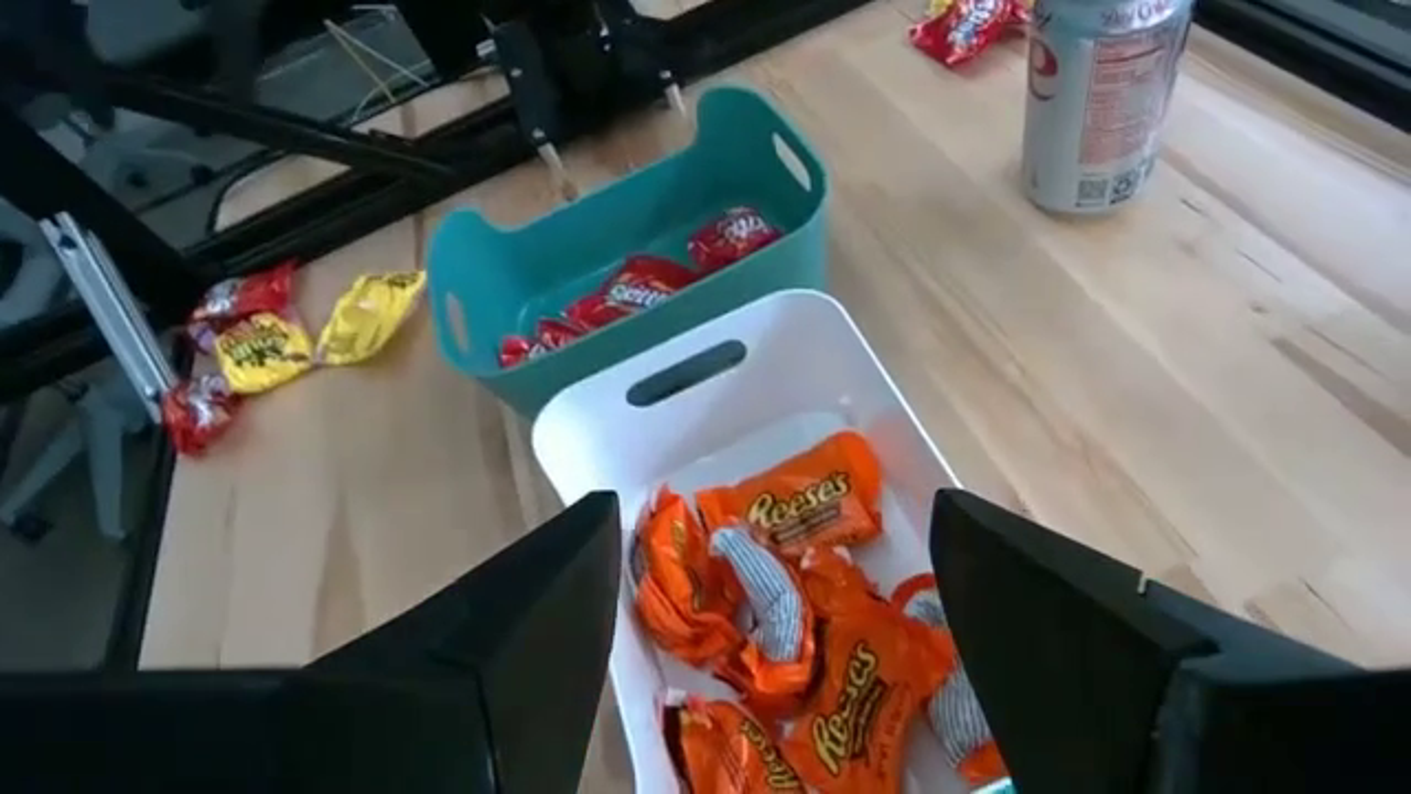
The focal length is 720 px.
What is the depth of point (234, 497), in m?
0.437
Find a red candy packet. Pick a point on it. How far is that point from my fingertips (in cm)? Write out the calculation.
Where the fingertips would meet: pixel (789, 520), depth ≈ 10.9 cm
Red candy packet: pixel (737, 232), depth ≈ 41.1 cm
Ahead = object depth - fingertip depth = 41.1 - 10.9 = 30.2 cm
Right of the fingertips ≈ -0.1 cm
Down from the fingertips ≈ -11.3 cm
Straight-line distance = √(ahead² + right² + down²) = √(30.2² + (-0.1)² + (-11.3)²) = 32.2 cm
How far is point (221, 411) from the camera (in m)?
0.463
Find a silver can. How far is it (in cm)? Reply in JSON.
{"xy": [1105, 43], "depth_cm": 30.6}
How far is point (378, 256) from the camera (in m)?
0.546
